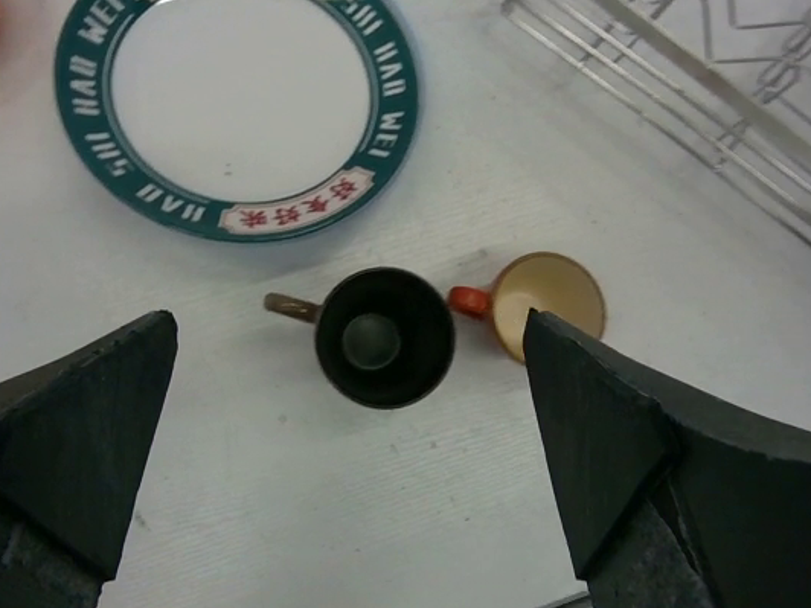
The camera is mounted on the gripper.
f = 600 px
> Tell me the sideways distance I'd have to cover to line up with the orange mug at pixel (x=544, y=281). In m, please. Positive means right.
+0.102
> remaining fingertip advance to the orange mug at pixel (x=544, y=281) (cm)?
12.6
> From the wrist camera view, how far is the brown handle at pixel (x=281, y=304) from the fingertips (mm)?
148
